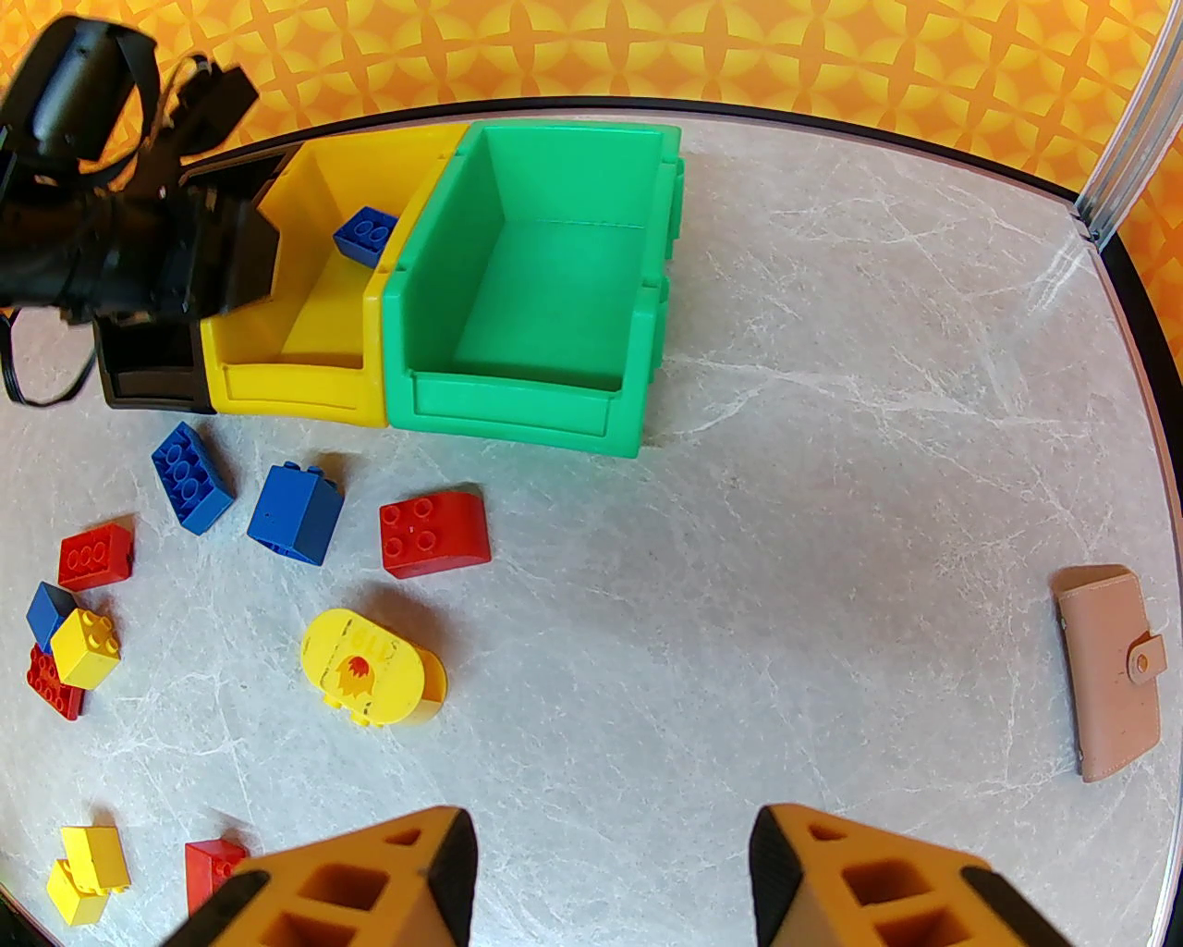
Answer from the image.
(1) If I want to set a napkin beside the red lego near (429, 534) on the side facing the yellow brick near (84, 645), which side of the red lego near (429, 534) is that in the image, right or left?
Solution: left
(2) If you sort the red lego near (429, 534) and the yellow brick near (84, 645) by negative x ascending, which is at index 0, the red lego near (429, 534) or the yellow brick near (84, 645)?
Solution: the red lego
